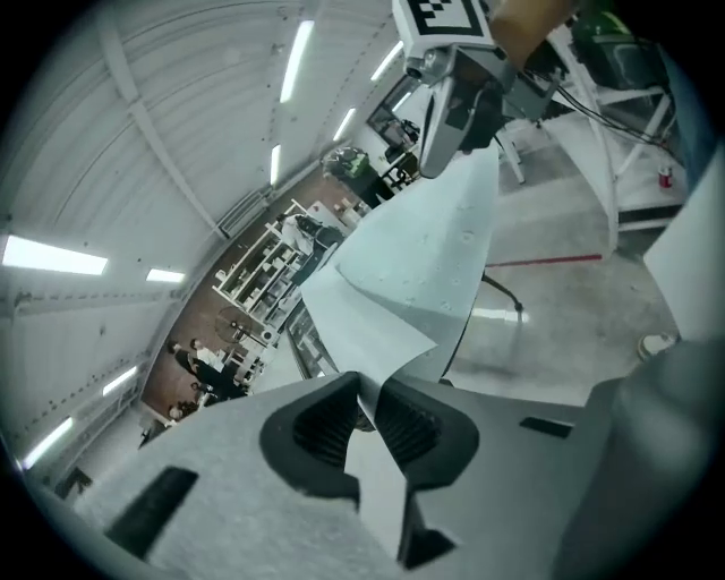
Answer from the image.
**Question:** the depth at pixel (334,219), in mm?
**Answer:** 4684 millimetres

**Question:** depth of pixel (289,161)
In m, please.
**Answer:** 3.830 metres

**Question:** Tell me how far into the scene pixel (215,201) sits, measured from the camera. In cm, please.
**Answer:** 251.8 centimetres

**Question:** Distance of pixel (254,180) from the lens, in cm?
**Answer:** 322.1 centimetres

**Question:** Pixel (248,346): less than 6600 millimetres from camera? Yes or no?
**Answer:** yes

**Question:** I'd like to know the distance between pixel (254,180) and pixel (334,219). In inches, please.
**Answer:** 91.8 inches

